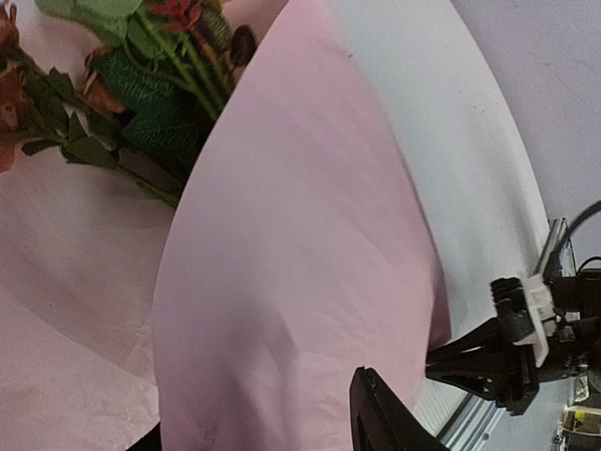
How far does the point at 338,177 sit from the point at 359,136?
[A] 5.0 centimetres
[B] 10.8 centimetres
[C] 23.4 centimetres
A
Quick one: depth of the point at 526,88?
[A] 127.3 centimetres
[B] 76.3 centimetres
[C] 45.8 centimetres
C
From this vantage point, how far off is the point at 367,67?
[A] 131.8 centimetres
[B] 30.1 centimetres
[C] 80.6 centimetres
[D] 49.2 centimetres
B
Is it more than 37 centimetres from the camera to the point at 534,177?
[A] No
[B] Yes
B
